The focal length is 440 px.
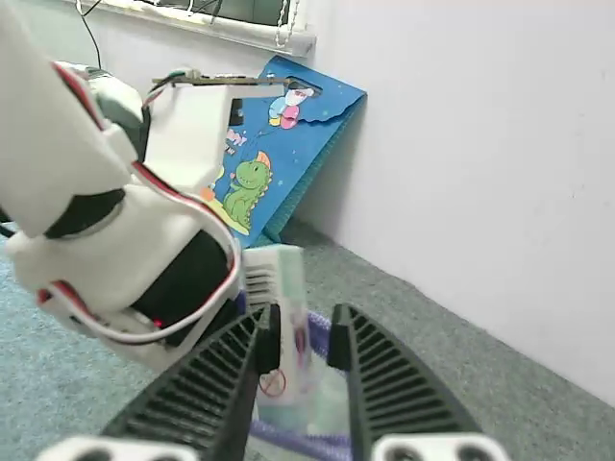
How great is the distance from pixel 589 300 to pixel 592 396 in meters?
0.087

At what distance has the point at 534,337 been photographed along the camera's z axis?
44.9 cm

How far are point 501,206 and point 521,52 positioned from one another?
0.148 metres

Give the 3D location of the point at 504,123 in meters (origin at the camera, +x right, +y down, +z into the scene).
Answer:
(0.199, -0.102, 0.432)

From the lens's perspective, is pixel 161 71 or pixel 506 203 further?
pixel 161 71

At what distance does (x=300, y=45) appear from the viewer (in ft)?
2.019

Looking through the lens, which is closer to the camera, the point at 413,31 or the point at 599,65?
the point at 599,65

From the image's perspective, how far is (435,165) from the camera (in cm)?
48.9

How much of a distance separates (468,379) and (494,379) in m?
0.025

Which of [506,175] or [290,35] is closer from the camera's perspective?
[506,175]

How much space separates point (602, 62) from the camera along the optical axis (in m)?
0.368

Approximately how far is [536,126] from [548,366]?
238 mm

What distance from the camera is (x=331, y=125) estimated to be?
55.4 cm

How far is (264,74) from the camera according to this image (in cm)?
65.3

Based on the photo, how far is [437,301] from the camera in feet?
1.695

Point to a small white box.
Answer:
[285, 289]

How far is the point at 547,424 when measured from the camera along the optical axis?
366 mm

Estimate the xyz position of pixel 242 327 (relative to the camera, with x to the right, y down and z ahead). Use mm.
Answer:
(-16, 27, 116)
